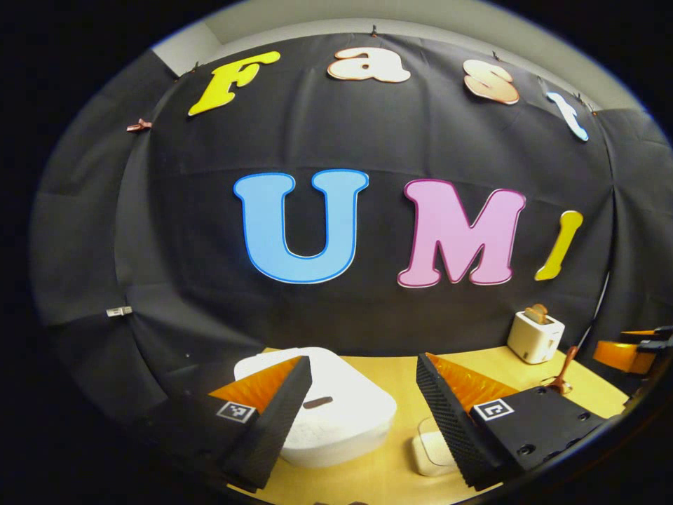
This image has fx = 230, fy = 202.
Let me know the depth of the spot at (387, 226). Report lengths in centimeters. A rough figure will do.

About 53 cm

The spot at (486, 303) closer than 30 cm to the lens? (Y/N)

N

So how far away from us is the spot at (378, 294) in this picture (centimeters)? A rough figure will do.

About 58 cm

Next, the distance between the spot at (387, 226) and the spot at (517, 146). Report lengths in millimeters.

About 485 mm

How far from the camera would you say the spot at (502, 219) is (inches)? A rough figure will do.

About 19 in

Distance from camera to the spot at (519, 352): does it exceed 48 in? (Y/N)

N

